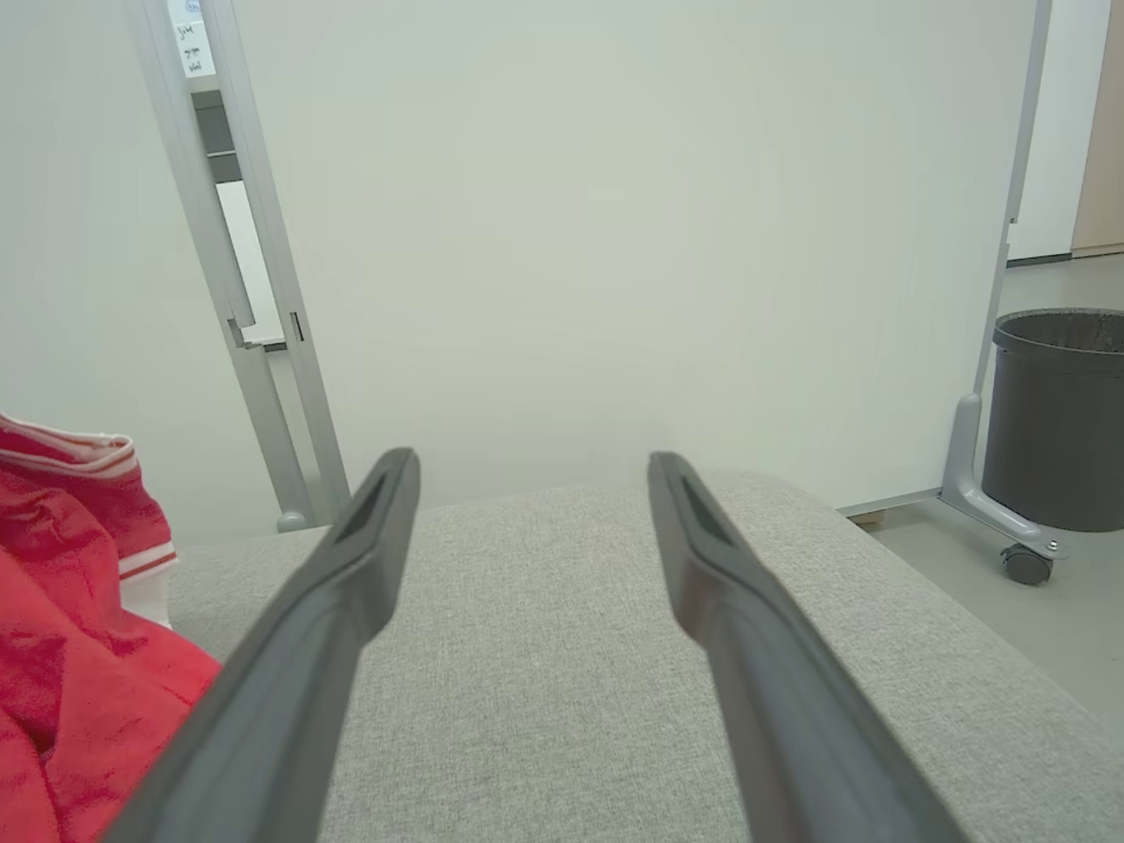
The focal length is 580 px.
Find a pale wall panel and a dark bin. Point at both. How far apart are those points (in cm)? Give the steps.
Pale wall panel: at (642, 176), depth ≈ 69.6 cm
Dark bin: at (1099, 411), depth ≈ 81.3 cm
Difference across the image ≈ 75.7 cm
Depth difference = 81.3 − 69.6 = 11.7 cm
Total distance = √(difference across the image² + depth difference²) = √(75.7² + 11.7²) = 76.6 cm
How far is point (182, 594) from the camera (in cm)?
39.9
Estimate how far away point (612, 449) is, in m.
0.815
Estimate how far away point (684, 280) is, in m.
0.750
